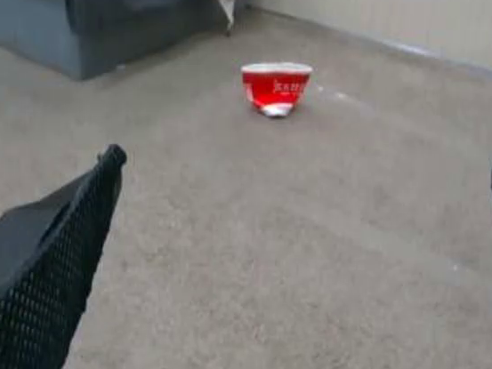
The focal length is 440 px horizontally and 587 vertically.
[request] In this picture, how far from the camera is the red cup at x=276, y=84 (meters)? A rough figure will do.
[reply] 0.95 meters.
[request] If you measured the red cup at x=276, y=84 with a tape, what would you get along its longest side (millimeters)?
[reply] 128 millimeters.
